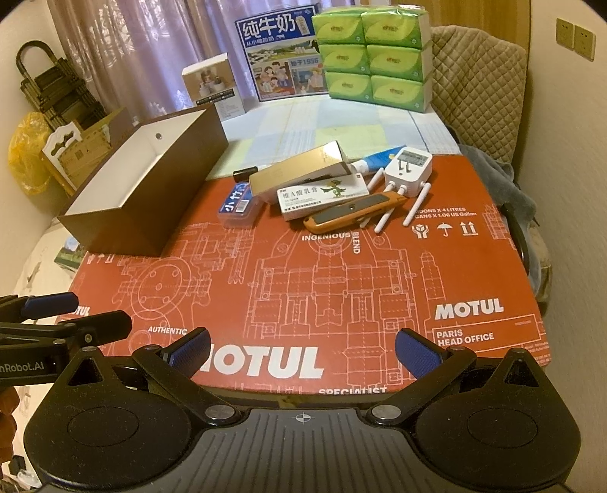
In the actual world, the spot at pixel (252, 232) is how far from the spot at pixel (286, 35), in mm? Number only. 574
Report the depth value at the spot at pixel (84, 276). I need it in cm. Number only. 45.4
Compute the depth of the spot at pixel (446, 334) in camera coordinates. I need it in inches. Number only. 10.8
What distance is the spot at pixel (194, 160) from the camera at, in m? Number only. 0.506
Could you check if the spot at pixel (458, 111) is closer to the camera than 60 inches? Yes.
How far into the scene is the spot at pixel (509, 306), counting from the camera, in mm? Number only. 272
